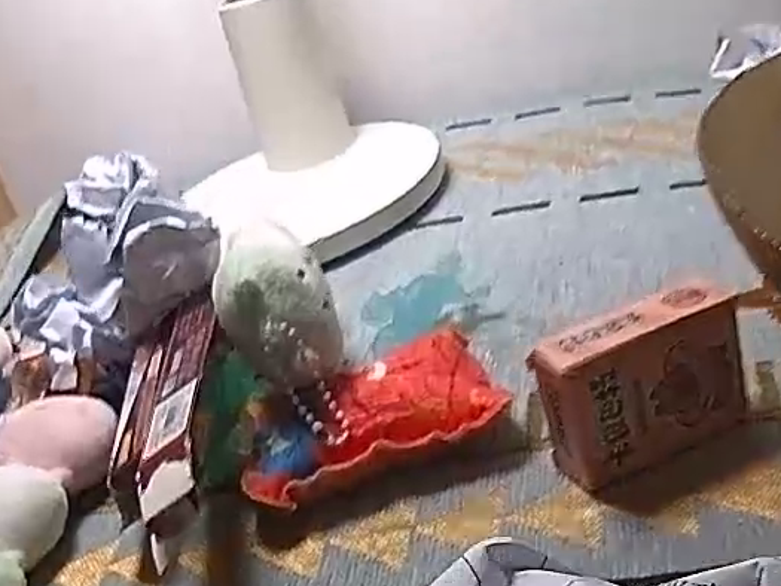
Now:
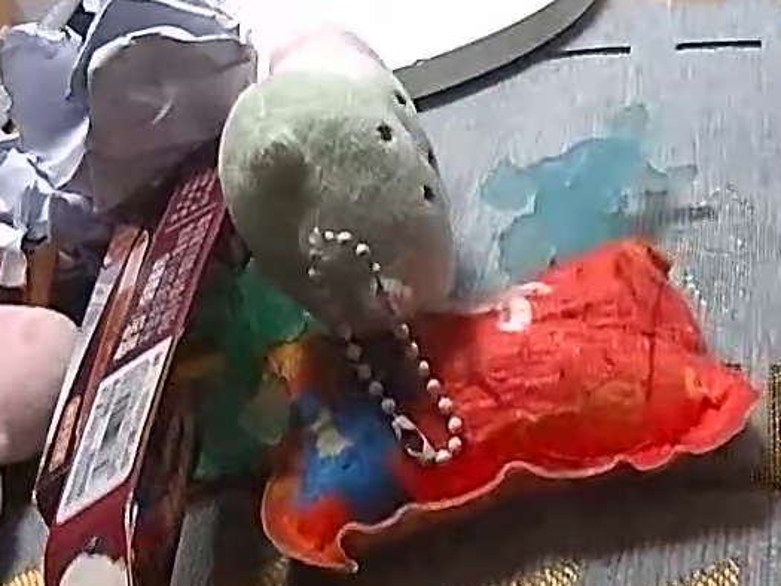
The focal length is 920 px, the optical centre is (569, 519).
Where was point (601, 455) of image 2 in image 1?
[424, 434]
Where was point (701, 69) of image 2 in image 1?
[508, 226]
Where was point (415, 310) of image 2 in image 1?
[324, 370]
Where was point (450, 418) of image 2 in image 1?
[342, 422]
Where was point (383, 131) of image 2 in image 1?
[300, 273]
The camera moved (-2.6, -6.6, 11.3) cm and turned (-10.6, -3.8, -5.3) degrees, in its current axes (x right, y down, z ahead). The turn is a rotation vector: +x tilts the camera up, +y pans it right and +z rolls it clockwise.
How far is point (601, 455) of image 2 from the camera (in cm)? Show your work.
Same point in image 1: (424, 434)
Lens distortion: small
Without the rotation = (424, 434) rotated by (10.6, 3.8, 5.3) degrees = (499, 248)
Shift in y = 248 − 455 = -207 px
Pixels from centre = 248 − 519 = -271 px
Depth = (focal length × move down − pixels from centre × move ahead) ÷ shift = (920 × (-6.6) − (-271) × 11.3) ÷ (-207) = (-6072 − (-3062.3)) ÷ (-207) = -3009.7 ÷ (-207) = 14.5 cm
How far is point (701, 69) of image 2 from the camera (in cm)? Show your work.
Same point in image 1: (508, 226)
Lens distortion: too large to triangulate
Estimated depth ≈ 24.3 cm
